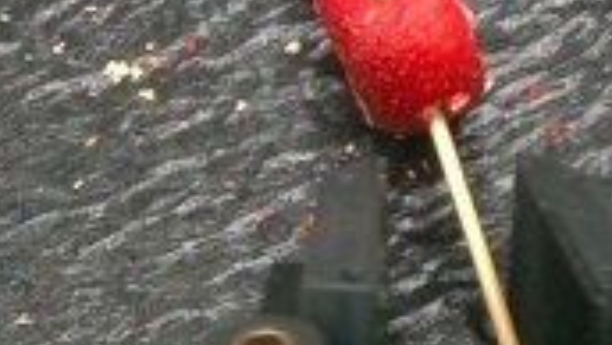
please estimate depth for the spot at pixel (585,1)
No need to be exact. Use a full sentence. From the viewpoint of this photo, the spot at pixel (585,1) is 5 in away.
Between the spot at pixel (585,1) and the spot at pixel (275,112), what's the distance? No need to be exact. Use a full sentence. The direct distance between the spot at pixel (585,1) and the spot at pixel (275,112) works out to 2 in.
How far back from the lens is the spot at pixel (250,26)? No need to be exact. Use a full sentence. Along the camera's viewing axis, the spot at pixel (250,26) is 5 in out.
